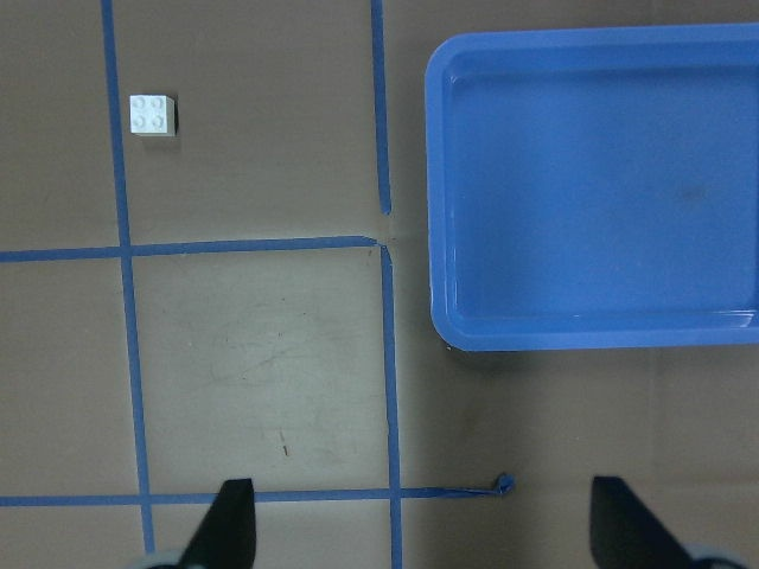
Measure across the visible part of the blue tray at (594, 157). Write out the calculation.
Real size ≈ 26.0 cm
Opposite edges: (590, 30), (600, 346)
Size in the image = sqrt((600 - 590)^2 + (346 - 30)^2) = 316 px
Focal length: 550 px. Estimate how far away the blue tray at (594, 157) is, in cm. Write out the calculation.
Distance = focal length * real size / size in the image = 550 * 26.0 / 316 = 45.3 cm
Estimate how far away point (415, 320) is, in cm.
50.6
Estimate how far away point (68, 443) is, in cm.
52.8
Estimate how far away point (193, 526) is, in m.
0.531
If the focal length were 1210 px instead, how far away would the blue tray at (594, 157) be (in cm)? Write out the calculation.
Distance = focal length * real size / size in the image = 1210 * 26.0 / 316 = 99.6 cm
